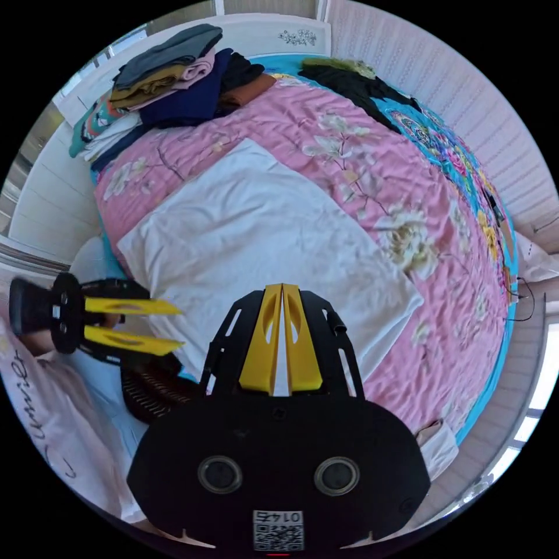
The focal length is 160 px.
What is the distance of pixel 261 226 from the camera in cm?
21.5

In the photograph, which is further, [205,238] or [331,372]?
[205,238]

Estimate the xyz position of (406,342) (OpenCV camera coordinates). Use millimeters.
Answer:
(200, 87, 200)

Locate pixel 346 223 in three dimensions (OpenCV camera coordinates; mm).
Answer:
(100, -93, 220)

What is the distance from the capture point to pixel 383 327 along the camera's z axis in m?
0.188

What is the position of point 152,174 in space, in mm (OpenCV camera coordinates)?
(-251, -222, 221)

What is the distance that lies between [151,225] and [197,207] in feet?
0.285

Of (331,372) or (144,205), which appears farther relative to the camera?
(144,205)

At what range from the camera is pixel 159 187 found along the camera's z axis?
0.718ft

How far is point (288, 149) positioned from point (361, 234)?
0.203 meters

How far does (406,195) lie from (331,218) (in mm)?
191

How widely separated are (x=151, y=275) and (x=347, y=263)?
293 millimetres

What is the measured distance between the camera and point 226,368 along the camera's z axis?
0.063 metres

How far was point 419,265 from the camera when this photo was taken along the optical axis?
0.220 metres

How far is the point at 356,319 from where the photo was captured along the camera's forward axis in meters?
0.204

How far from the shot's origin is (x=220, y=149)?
228mm

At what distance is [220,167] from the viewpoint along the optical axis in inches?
8.64

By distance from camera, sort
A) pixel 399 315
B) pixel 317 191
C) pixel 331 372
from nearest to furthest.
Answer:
1. pixel 331 372
2. pixel 399 315
3. pixel 317 191

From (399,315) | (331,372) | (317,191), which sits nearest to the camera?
(331,372)

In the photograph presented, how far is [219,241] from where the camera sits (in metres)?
0.211

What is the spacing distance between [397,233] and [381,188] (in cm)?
9.2

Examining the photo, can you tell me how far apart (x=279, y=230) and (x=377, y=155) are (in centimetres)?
28.2
